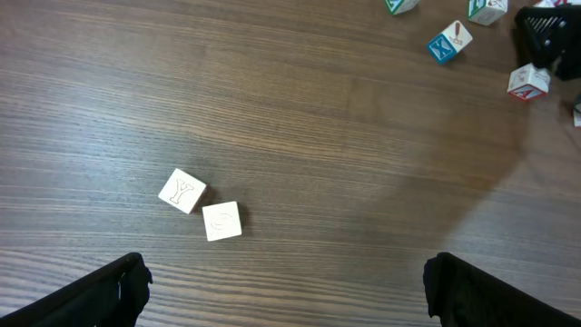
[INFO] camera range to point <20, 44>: 27.2 cm
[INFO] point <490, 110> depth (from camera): 36.4 cm
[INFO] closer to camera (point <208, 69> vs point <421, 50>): point <208, 69>
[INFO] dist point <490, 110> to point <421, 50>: 11.5 cm
